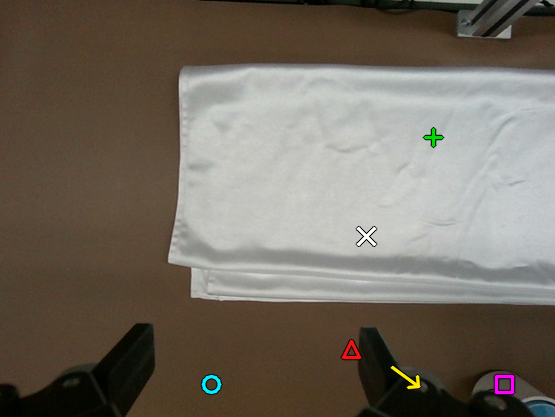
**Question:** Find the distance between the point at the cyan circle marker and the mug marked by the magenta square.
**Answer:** about 43.0 cm

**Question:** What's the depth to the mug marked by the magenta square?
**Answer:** about 49.4 cm

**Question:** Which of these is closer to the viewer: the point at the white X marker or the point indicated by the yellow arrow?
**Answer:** the point indicated by the yellow arrow

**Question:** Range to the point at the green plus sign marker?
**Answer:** about 53.0 cm

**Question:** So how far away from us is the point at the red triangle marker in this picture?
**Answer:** about 53.2 cm

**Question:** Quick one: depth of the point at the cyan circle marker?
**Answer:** about 53.9 cm

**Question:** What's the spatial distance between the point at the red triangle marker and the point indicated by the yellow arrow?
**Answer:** about 46.4 cm

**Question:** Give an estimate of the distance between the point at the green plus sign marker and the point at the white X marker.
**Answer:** about 18.2 cm

